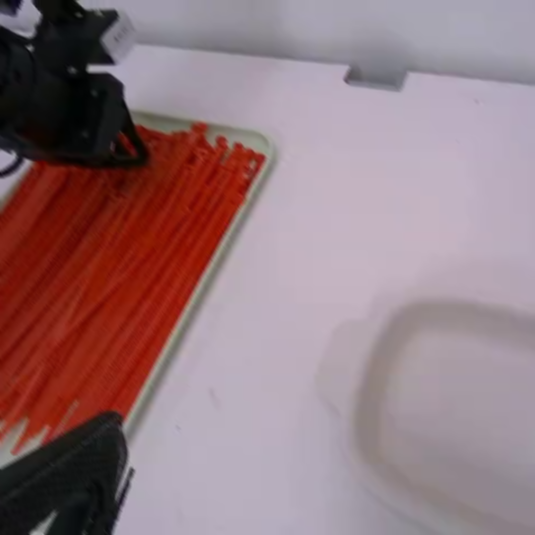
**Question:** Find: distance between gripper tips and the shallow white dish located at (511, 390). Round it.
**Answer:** 24 centimeters.

